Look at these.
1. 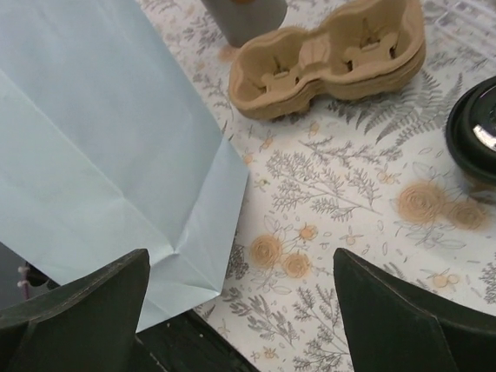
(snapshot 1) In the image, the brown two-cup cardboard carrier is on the right.
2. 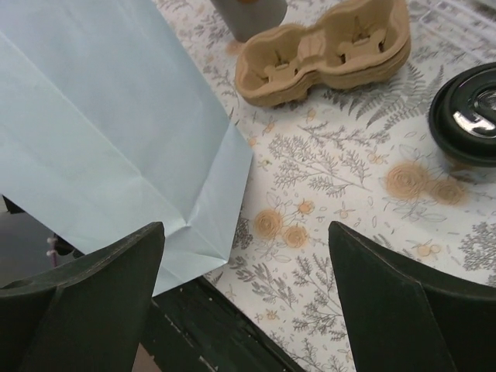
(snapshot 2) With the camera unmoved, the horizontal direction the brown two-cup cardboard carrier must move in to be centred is left.
